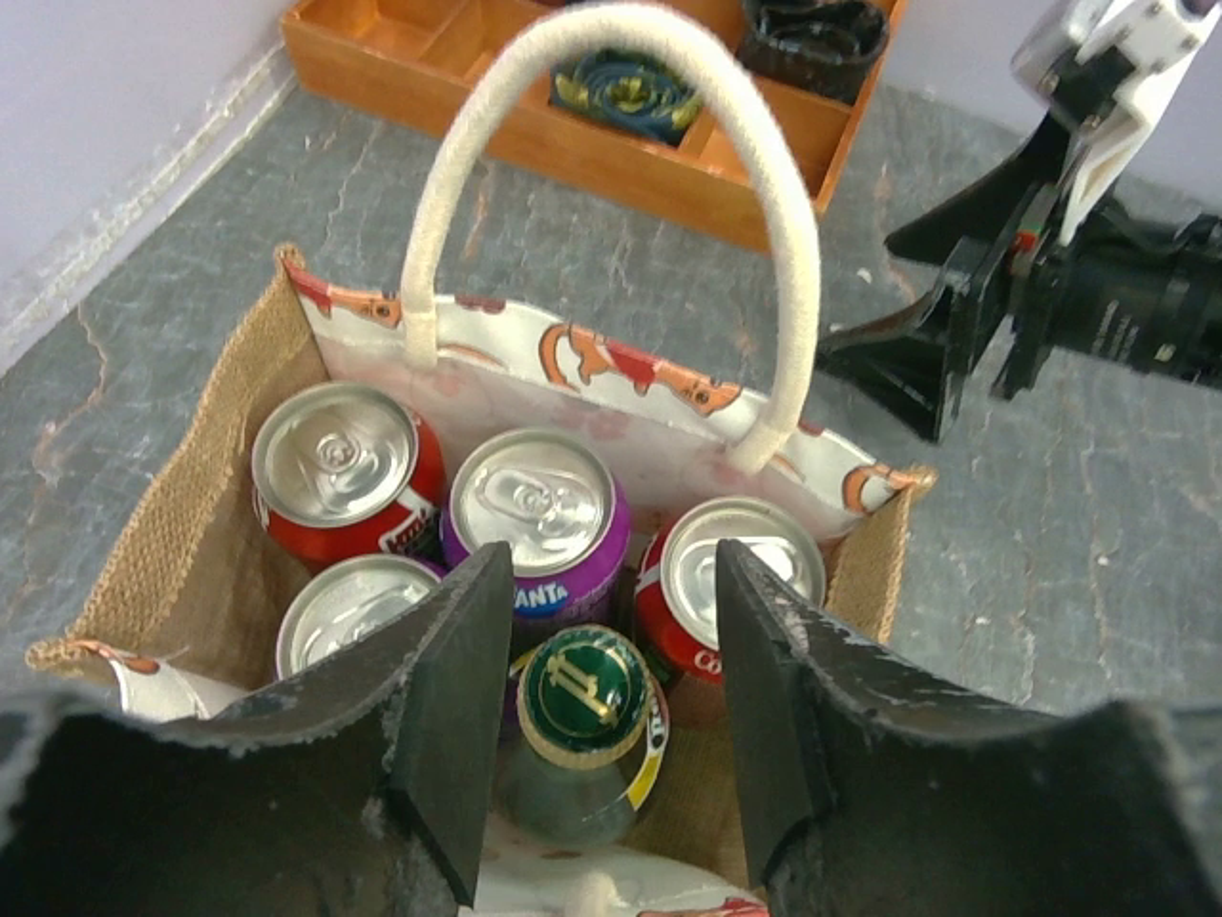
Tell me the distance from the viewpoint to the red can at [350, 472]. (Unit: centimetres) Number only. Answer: 24.4
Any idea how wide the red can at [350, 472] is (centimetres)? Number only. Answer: 5.9
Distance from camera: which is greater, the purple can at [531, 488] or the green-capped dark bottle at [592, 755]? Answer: purple can
